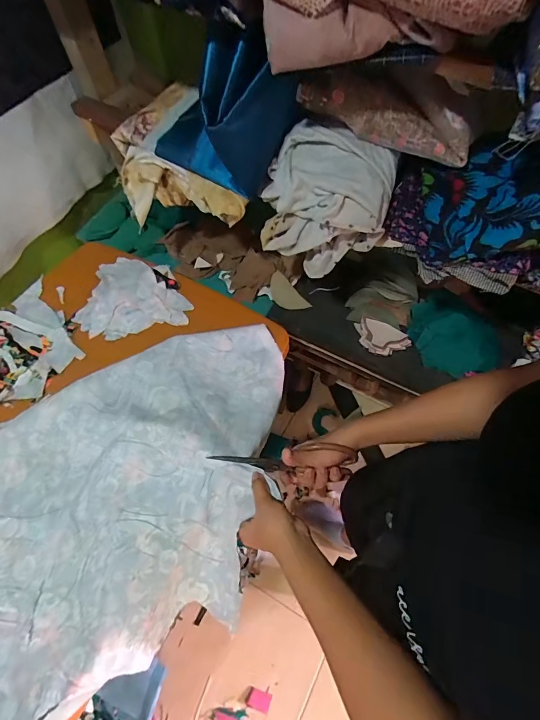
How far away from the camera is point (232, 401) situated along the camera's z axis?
588 millimetres

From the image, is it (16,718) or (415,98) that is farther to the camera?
(415,98)

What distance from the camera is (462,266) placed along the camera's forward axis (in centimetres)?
51.0

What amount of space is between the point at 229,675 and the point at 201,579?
0.73 metres

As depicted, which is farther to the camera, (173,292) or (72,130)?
(72,130)

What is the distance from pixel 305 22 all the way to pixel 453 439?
19.04 inches

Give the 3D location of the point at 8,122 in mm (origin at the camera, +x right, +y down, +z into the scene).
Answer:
(-504, -461, 721)

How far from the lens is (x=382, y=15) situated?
13.92 inches

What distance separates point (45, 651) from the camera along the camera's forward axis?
1.490 feet

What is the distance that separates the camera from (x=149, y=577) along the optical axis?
1.590 ft

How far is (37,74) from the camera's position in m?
0.71

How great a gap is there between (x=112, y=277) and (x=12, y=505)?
0.41 metres

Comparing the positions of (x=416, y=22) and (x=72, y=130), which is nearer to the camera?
(x=416, y=22)

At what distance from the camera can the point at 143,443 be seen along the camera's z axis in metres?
0.54

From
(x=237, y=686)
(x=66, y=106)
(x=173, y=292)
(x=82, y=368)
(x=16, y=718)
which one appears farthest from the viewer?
(x=237, y=686)

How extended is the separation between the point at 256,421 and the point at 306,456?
131 millimetres

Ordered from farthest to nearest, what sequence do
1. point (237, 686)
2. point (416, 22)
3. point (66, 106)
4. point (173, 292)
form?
1. point (237, 686)
2. point (66, 106)
3. point (173, 292)
4. point (416, 22)

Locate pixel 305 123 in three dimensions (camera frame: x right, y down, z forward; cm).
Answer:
(5.2, -34.5, 51.8)

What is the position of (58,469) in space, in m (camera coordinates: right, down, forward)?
(-0.300, 0.155, 0.549)

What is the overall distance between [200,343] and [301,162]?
324mm

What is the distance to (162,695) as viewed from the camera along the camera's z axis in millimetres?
996

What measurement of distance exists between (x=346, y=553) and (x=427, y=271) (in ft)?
3.10

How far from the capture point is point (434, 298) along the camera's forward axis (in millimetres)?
767
